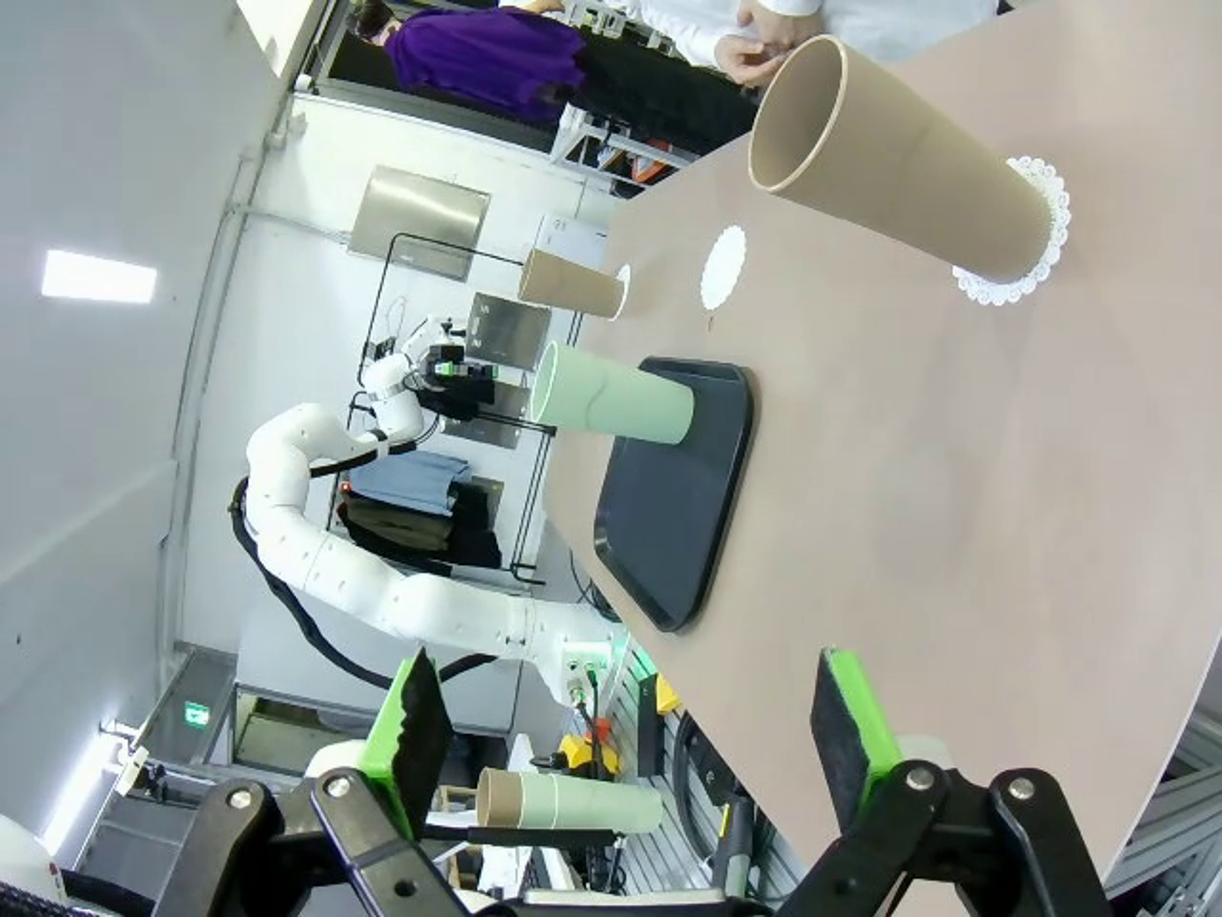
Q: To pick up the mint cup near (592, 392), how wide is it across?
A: 2.7 inches
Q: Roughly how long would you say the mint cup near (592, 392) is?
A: 6.6 inches
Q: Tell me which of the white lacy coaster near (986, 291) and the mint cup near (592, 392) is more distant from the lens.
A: the mint cup
